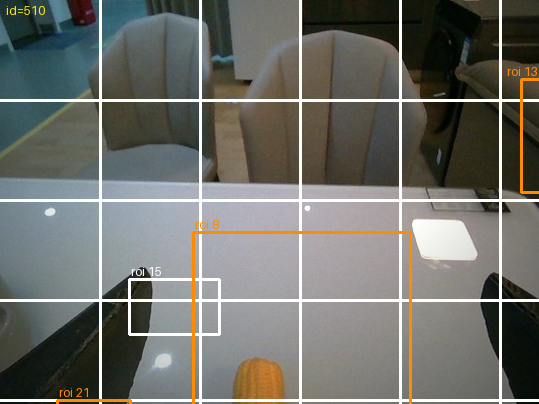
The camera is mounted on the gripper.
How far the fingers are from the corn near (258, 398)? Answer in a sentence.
The corn near (258, 398) is located 298 mm from the end effector's fingertips.
